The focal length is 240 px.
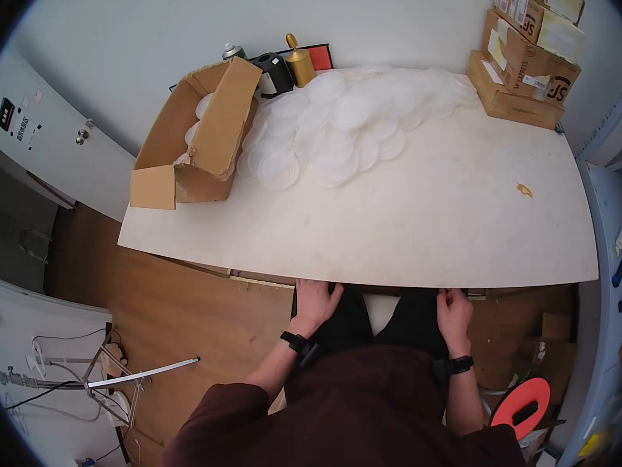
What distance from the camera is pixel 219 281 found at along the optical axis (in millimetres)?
1224

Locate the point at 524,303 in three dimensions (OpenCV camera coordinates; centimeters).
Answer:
(97.1, 33.1, 72.5)

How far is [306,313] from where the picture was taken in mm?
523

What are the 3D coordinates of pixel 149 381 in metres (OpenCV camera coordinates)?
(-1.254, 1.139, 1.244)

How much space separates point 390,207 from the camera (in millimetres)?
428

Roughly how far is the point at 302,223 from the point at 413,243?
0.212 metres

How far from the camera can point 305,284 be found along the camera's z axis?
56.1 cm

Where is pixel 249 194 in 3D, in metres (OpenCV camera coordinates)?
(-0.134, -0.084, 0.506)

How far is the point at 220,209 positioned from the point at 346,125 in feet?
1.085

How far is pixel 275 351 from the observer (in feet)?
1.532

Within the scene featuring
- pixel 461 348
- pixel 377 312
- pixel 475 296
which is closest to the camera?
pixel 461 348

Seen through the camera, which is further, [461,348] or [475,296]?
[475,296]

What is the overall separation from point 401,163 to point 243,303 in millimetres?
1080

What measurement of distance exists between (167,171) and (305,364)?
0.486 meters

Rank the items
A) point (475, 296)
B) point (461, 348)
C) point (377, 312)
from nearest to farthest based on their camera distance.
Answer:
point (461, 348) < point (377, 312) < point (475, 296)

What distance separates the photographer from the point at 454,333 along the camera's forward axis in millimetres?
406

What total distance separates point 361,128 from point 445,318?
1.458ft

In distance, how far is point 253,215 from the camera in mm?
491

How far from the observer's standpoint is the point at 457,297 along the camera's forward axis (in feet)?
1.457

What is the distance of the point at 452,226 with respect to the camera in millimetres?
387

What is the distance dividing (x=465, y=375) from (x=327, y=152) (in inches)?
22.06
